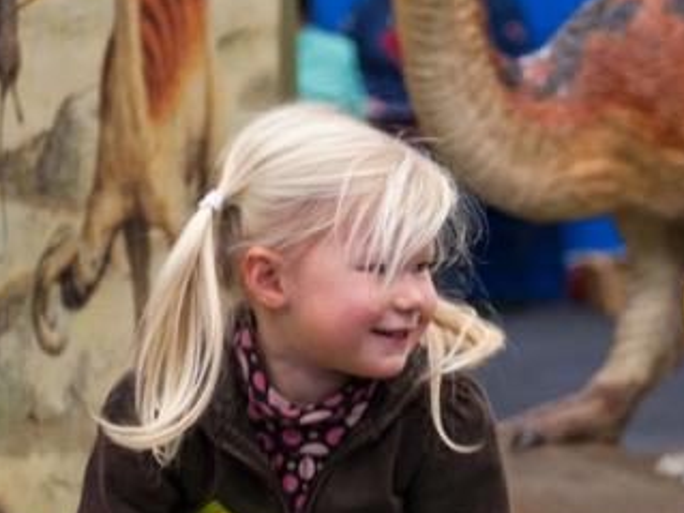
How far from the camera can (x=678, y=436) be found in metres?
5.51

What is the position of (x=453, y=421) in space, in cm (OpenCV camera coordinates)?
(9, 14, 190)

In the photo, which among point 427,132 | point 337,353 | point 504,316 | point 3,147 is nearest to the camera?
point 337,353

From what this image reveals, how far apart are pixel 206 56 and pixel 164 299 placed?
4.04ft

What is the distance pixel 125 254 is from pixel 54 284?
0.52ft

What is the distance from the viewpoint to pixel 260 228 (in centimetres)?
187

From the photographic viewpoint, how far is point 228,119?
10.3 ft

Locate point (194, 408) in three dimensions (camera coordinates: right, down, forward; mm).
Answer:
(-117, 121, 1839)

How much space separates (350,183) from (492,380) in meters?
4.66

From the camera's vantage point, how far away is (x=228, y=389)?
187 centimetres

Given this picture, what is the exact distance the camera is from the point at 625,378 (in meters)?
3.69

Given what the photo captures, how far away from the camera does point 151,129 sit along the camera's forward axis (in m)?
2.97

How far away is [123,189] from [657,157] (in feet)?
3.09

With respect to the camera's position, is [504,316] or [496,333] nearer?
[496,333]

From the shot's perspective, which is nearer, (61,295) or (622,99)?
(61,295)

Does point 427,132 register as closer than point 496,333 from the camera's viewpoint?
No

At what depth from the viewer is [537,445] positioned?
363 cm

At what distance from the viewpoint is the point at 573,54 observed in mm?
3511

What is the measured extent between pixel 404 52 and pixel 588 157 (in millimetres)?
337

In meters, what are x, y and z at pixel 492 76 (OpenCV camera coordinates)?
(0.23, -0.27, 3.44)

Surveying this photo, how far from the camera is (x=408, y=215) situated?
183 centimetres

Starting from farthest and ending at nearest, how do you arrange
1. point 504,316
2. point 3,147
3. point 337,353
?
point 504,316, point 3,147, point 337,353

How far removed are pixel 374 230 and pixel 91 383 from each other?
3.77ft
